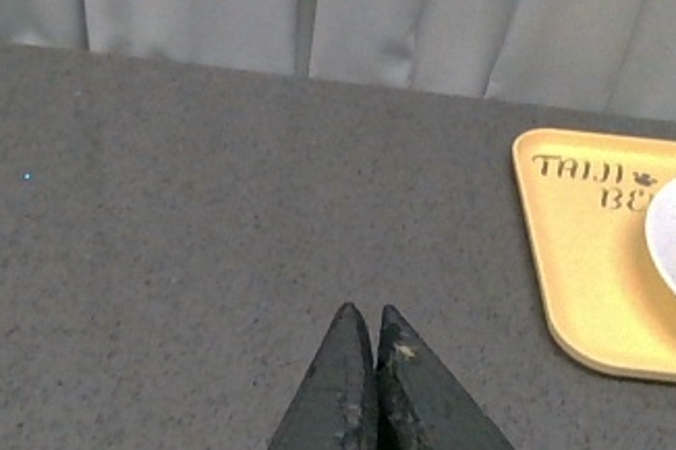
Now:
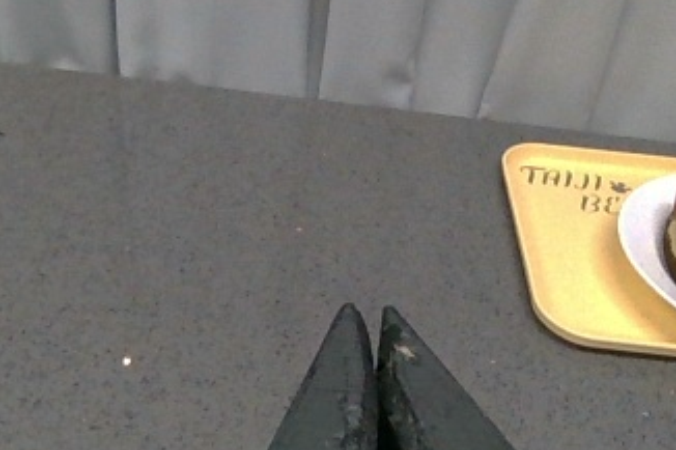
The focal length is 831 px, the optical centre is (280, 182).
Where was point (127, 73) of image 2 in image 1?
[97, 49]
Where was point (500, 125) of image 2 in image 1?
[510, 106]
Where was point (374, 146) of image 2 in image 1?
[369, 132]
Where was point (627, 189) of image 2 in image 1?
[652, 182]
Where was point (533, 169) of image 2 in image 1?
[547, 158]
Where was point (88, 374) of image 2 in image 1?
[34, 413]
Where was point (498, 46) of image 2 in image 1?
[508, 20]
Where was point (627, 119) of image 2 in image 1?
[650, 100]
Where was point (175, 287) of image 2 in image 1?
[139, 303]
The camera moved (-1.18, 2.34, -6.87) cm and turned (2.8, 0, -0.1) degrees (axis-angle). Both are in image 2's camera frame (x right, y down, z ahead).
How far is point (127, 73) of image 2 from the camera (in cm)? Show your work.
Same point in image 1: (97, 49)
Lens distortion: small
Corrected for the turn = (97, 49) rotated by (-2.8, 0, 0.1) degrees = (98, 90)
Shift in x = 98 - 127 = -29 px
Pixels from centre = 98 - 280 = -182 px
Depth = (focal length * move right - pixels from centre * move ahead) / shift = (831 * (-1.18) - (-182) * (-6.87)) / (-29) = (-980.58 - 1250.34) / (-29) = -2230.92 / (-29) = 76.9 cm
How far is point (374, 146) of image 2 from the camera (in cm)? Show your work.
Same point in image 1: (369, 132)
Lens distortion: small
Corrected for the turn = (369, 132) rotated by (-2.8, 0, 0.1) degrees = (369, 173)
Shift in y = 173 - 146 = 27 px
Pixels from centre = 173 - 182 = -9 px
Depth = (focal length * move down - pixels from centre * move ahead) / shift = (831 * 2.34 - (-9) * (-6.87)) / 27 = (1944.54 - 61.83) / 27 = 1882.71 / 27 = 69.7 cm
